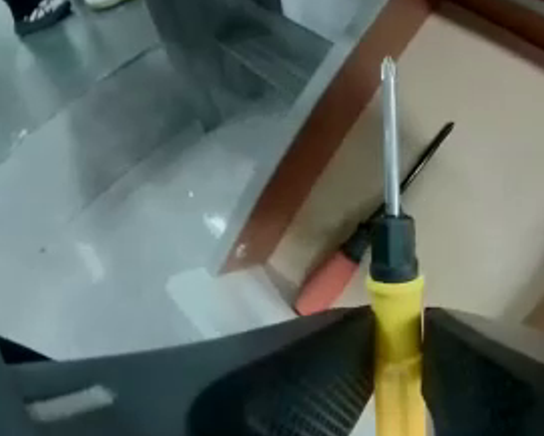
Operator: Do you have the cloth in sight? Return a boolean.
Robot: False
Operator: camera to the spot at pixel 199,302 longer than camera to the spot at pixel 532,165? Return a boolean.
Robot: True
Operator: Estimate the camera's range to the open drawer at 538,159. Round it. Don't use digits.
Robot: Thirteen centimetres
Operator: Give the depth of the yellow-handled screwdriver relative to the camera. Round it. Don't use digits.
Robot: Ten centimetres
